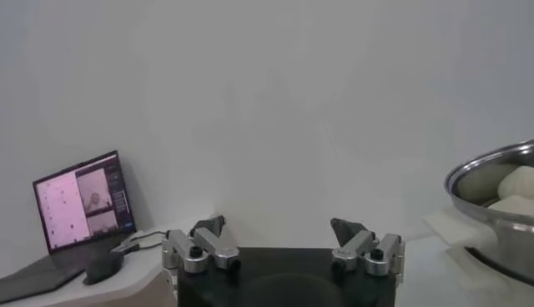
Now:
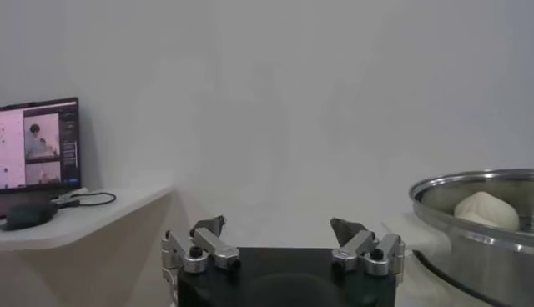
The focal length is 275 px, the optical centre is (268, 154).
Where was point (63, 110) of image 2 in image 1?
[107, 164]
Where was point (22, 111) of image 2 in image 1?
[74, 172]
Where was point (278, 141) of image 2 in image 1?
[305, 151]
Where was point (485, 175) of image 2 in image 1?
[521, 147]
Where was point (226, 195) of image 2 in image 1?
[267, 212]
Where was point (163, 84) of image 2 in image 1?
[187, 121]
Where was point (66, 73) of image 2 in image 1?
[102, 131]
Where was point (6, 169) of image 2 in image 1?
[72, 225]
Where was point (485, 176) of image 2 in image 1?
[521, 148]
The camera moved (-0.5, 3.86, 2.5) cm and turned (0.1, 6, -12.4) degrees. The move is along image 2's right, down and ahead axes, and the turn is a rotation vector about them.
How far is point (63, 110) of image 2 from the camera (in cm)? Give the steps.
Match in image 1: (107, 164)
Lens distortion: small
Without the rotation = (107, 164) rotated by (-0.1, -6, 12.4) degrees = (68, 125)
Disparity in y = 125 − 110 = 15 px
Pixels from centre = 125 − 154 = -29 px
Depth = (focal length × move down − pixels from centre × move ahead) ÷ disparity = (275 × 3.86 − (-29) × 2.5) ÷ 15 = (1061.5 − (-72.5)) ÷ 15 = 1134 ÷ 15 = 75.6 cm
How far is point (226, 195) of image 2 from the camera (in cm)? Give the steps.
Match in image 1: (267, 212)
Lens distortion: small
Without the rotation = (267, 212) rotated by (-0.1, -6, 12.4) degrees = (226, 208)
Disparity in y = 208 − 195 = 13 px
Pixels from centre = 208 − 154 = 54 px
Depth = (focal length × move down − pixels from centre × move ahead) ÷ disparity = (275 × 3.86 − 54 × 2.5) ÷ 13 = (1061.5 − 135) ÷ 13 = 926.5 ÷ 13 = 71.3 cm
